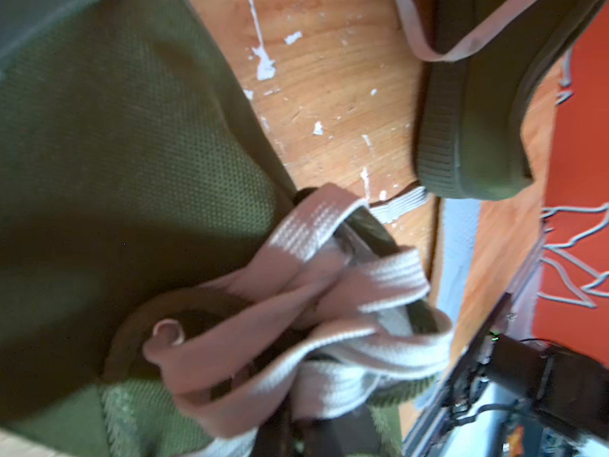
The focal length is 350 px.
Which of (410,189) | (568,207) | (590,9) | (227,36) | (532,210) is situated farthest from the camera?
(568,207)

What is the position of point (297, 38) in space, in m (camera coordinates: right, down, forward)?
(-0.003, -0.082, 0.156)

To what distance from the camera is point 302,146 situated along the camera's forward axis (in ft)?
0.57

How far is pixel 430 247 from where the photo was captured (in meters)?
0.31

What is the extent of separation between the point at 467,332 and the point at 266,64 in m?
0.41

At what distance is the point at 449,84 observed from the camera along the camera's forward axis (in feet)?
0.71

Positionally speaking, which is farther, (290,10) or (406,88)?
(406,88)

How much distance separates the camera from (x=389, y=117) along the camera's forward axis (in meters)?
0.22

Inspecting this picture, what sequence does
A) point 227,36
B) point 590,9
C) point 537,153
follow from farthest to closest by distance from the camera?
1. point 537,153
2. point 590,9
3. point 227,36

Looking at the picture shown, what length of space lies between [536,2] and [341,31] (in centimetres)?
9.8

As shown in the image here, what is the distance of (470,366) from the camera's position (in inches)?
18.86

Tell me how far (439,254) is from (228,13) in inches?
9.99

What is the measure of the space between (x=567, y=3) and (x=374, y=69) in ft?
0.31

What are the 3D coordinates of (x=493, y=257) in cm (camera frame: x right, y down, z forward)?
(23.9, 3.2, 45.6)

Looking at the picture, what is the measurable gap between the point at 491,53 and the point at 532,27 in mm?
21

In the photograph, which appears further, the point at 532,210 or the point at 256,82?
the point at 532,210

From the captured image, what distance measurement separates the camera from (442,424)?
0.46 metres

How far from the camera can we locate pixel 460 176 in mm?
230

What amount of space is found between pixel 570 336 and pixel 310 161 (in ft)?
2.69

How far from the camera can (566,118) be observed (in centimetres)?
59.5

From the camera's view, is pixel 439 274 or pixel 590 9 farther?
pixel 439 274

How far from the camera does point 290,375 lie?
8.2cm

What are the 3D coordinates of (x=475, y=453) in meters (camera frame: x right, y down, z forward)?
(0.284, 0.346, 0.626)
